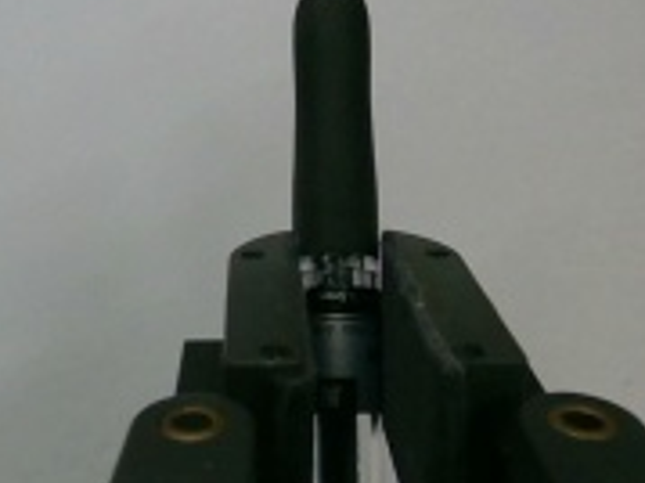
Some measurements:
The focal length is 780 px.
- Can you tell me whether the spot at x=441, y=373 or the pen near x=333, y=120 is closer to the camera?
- The spot at x=441, y=373.
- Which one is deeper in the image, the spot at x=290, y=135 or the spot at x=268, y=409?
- The spot at x=290, y=135.
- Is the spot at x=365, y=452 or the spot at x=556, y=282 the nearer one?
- The spot at x=365, y=452.
